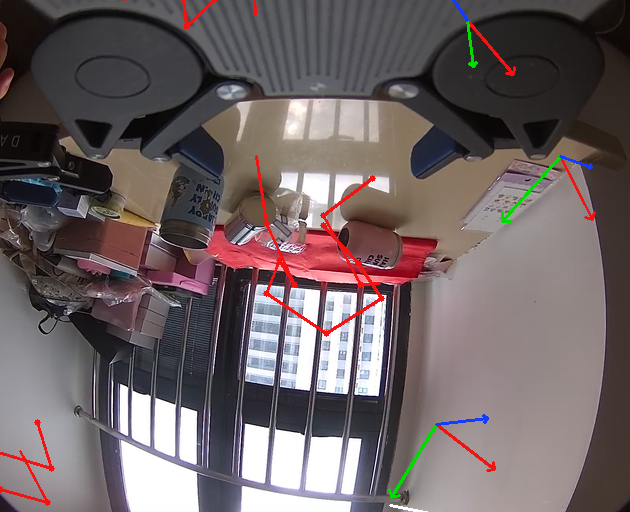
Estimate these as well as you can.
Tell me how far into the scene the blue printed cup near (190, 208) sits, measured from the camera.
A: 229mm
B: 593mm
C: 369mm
C

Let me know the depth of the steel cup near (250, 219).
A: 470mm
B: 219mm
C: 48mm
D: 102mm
A

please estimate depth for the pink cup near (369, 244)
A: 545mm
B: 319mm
A

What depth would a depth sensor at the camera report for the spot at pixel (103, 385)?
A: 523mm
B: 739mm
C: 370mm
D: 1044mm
D

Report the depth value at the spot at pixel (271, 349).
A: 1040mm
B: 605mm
A

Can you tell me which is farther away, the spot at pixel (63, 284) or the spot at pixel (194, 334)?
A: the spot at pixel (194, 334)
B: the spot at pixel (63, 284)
A

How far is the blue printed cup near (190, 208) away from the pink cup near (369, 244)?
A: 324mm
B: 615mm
A

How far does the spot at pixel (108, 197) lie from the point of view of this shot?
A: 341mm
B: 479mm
B

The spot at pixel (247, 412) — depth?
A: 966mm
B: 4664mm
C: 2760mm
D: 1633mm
A

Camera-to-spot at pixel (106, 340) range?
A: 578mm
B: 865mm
B

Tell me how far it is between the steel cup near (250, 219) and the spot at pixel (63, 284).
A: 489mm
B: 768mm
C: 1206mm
B

